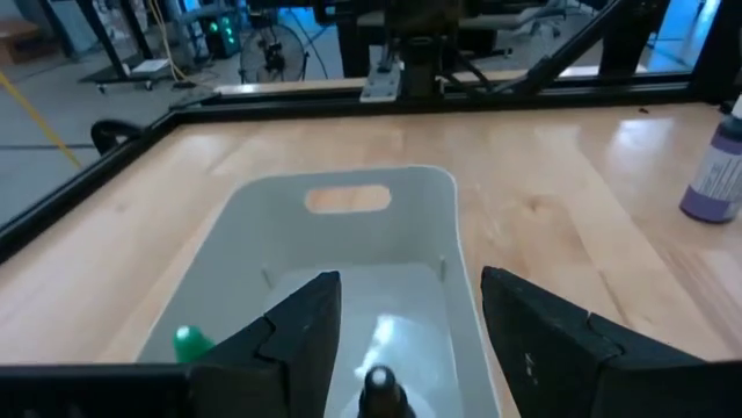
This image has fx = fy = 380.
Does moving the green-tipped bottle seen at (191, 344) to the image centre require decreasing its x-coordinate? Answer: no
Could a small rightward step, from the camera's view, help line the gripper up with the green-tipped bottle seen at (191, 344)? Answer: no
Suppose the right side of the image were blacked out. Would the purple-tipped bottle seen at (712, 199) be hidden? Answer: yes
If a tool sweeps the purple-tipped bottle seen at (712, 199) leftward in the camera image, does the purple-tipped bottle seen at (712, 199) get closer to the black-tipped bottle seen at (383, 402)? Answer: yes
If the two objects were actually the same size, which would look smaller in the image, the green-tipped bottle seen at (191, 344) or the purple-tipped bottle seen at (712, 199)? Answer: the purple-tipped bottle
